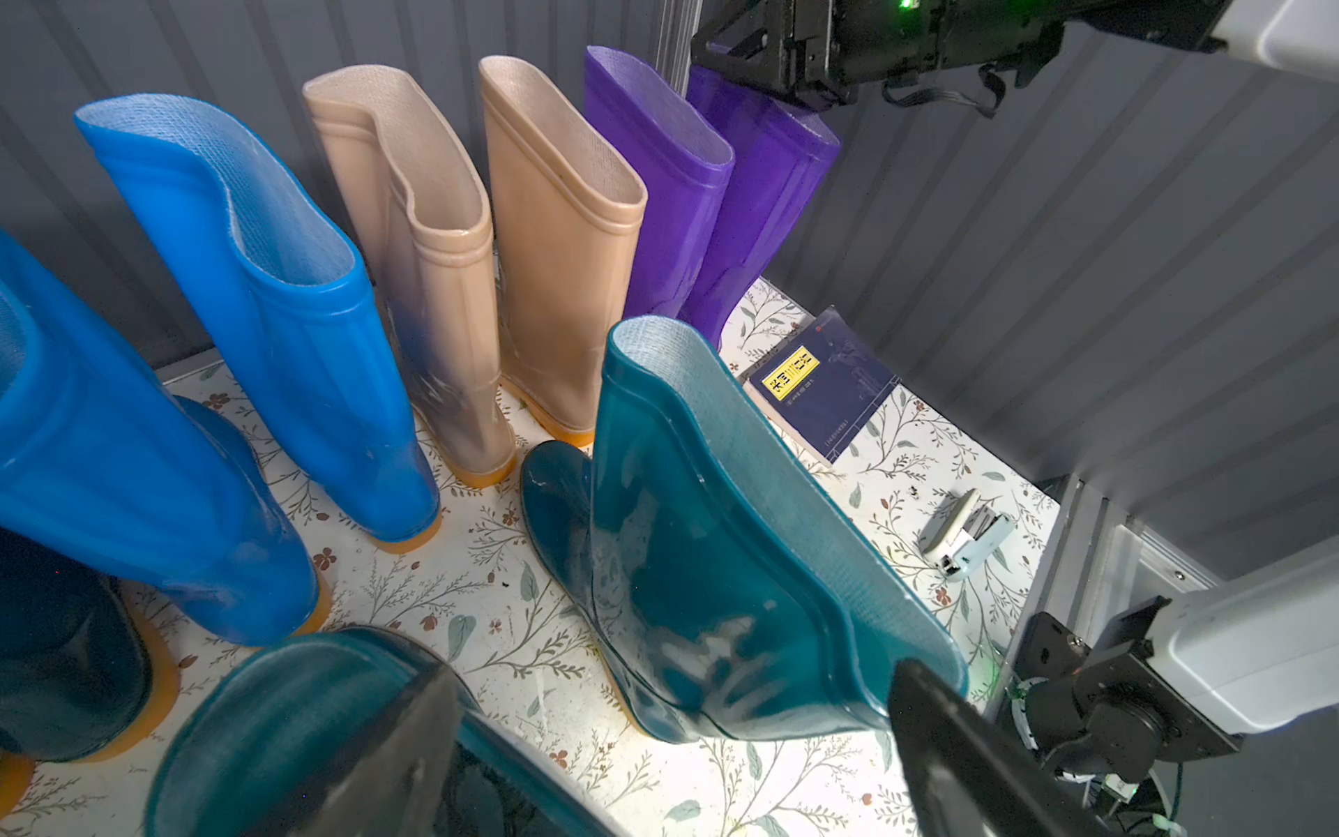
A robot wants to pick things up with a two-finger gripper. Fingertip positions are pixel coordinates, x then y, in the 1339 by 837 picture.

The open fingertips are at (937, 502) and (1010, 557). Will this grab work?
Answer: Yes

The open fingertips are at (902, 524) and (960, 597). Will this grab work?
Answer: No

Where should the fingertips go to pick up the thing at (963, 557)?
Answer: [[936, 514], [993, 566]]

